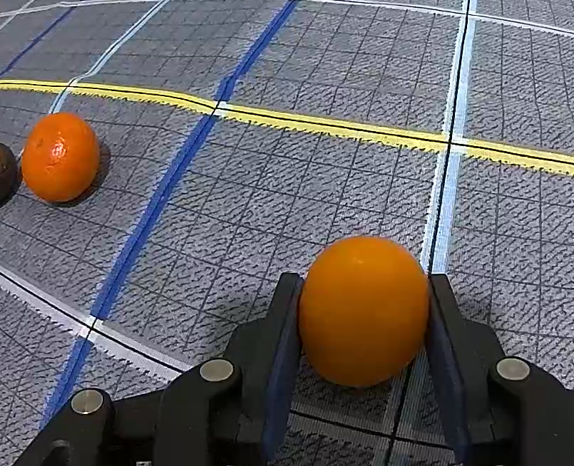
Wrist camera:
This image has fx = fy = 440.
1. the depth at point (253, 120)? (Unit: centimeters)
It's about 18.3 cm away.
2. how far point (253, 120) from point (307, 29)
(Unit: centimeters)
I get 7.4 cm.
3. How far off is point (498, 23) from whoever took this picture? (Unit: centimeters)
Estimated at 19.8 cm.
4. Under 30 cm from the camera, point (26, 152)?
Yes
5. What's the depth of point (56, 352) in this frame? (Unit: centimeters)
Looks like 13.8 cm.
